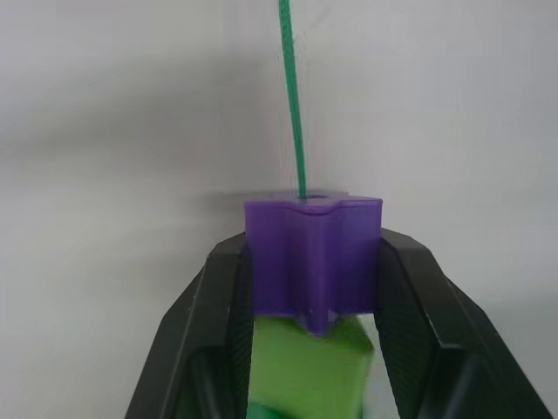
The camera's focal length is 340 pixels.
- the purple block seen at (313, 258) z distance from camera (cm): 7.8
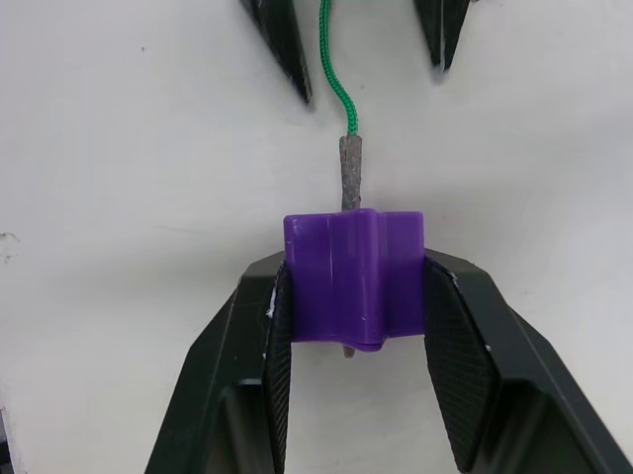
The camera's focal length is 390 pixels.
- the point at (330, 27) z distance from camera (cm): 10.7
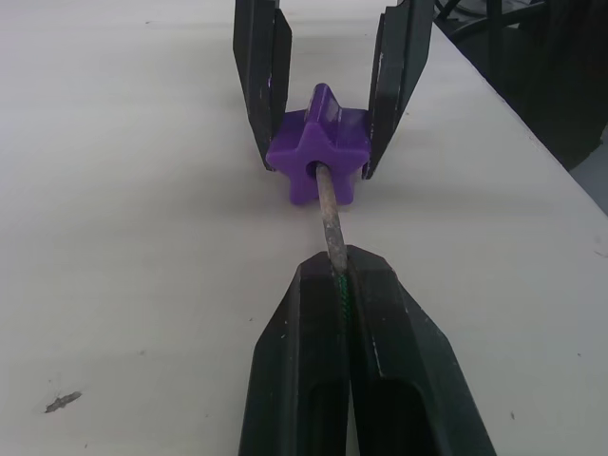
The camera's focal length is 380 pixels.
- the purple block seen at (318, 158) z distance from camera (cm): 11.5
